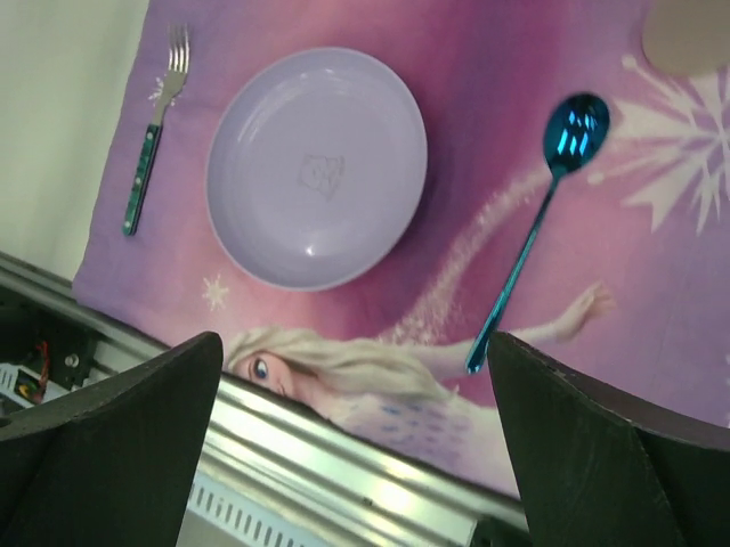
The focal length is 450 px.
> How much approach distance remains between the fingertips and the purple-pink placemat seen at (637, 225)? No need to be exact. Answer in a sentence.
The approach-axis offset between the TCP and the purple-pink placemat seen at (637, 225) is 137 mm.
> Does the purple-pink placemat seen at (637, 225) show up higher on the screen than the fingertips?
Yes.
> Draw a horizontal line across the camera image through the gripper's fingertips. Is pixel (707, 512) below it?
Yes.
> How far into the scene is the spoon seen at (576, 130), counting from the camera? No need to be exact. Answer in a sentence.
Seen from the camera, the spoon seen at (576, 130) lies at a depth of 297 mm.
